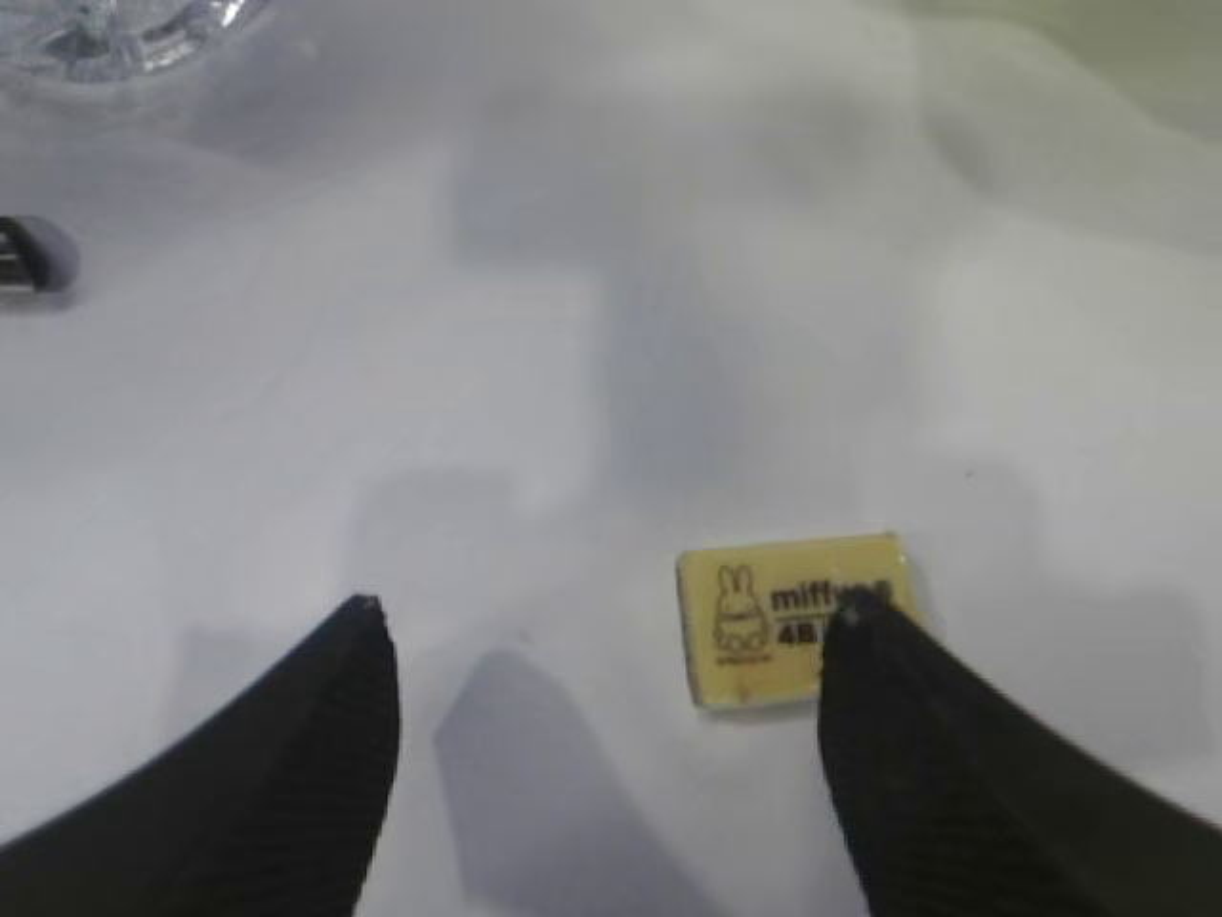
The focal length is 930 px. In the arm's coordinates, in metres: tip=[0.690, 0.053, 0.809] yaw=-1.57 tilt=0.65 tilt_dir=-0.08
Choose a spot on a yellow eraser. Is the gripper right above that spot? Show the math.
Yellow eraser: pixel (793, 619)
Going straight down, the gripper lands at: (595, 620)
Error right in the image: about 0.027 m
Error up in the image: about 0.000 m
Image right, in the arm's axes = (cos(yaw), sin(yaw)) = (cos(-1.57), sin(-1.57)) = (0.001, -1.000)
Image up, in the arm's axes = (-sin(yaw), cos(yaw)) = (1.000, 0.001)
Move = error right * image right + error up * image up = 0.027 * (0.001, -1.000) + 0.000 * (1.000, 0.001) = (0.000, -0.027) m
Target = tip + move = (0.690, 0.053) + (0.000, -0.027) = (0.690, 0.026) m
Length of the move = sqrt(0.000^2 + (-0.027)^2) = 0.027 m
Lined up (within 0.02 m)? 0.027 >= 0.02, so no
